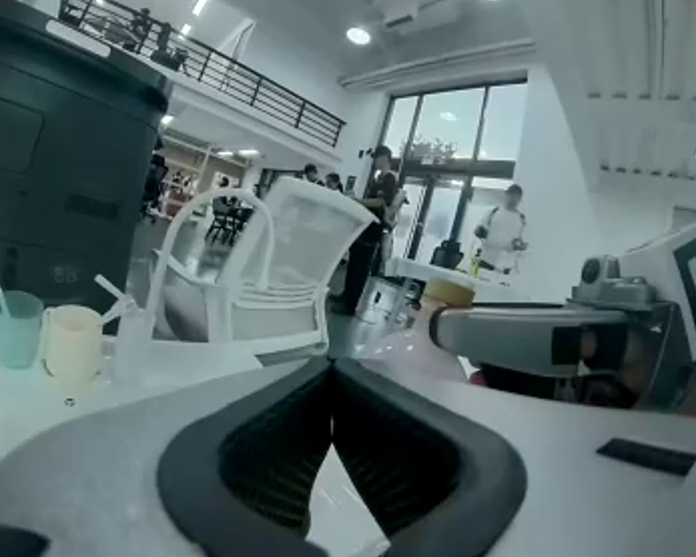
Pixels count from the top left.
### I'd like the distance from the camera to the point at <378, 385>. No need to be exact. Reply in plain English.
Measured from the camera, the point at <378, 385> is 9 cm away.

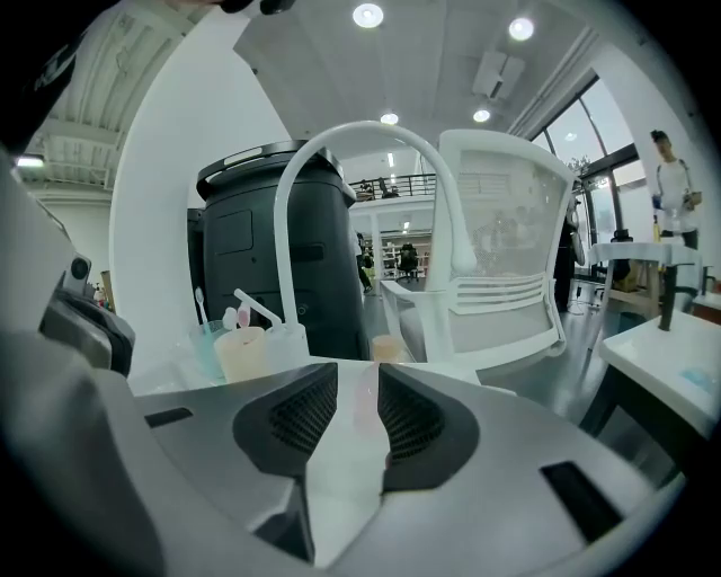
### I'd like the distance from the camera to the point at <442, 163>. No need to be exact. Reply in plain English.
Measured from the camera, the point at <442, 163> is 15 cm away.

